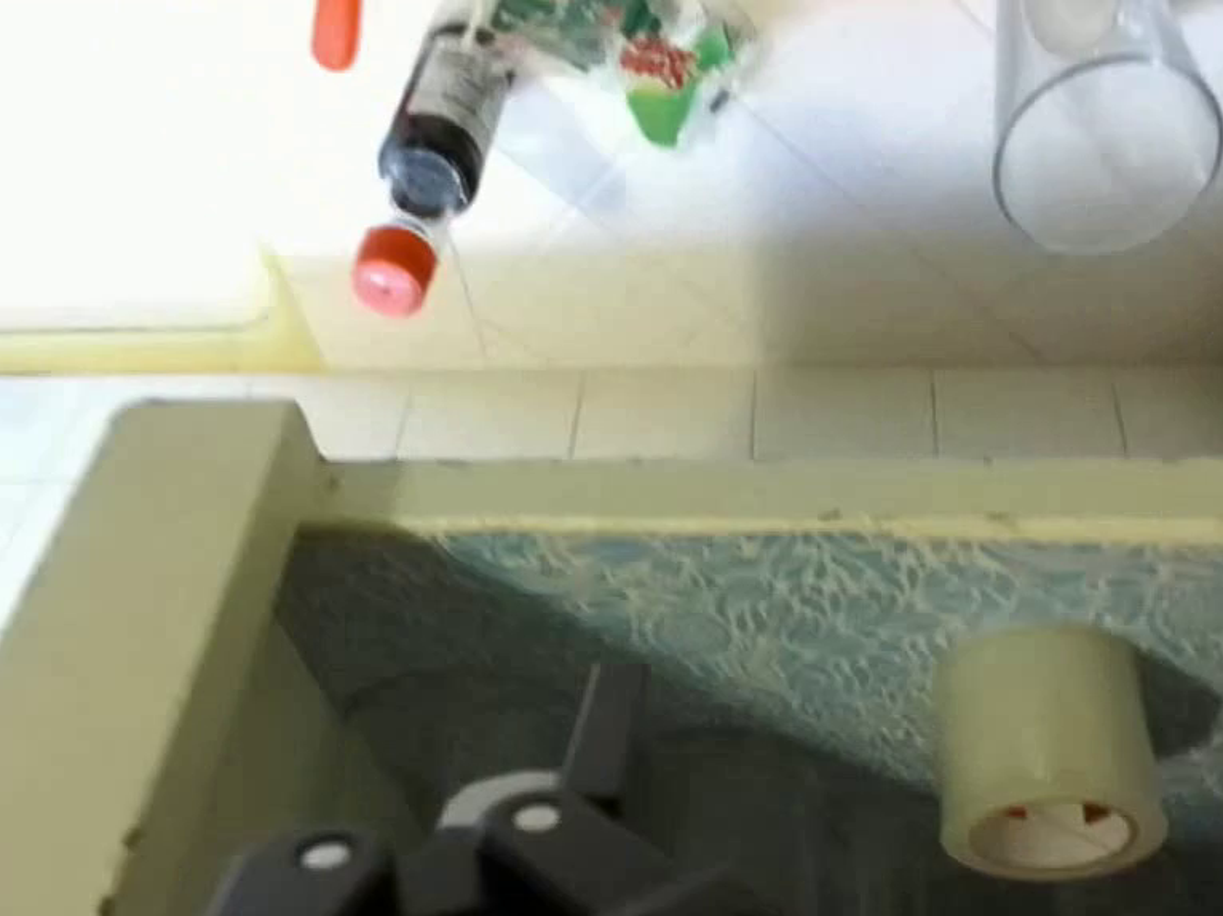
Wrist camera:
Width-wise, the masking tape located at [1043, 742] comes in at 2.3 in.
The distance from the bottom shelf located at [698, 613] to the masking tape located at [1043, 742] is 3.8 in.
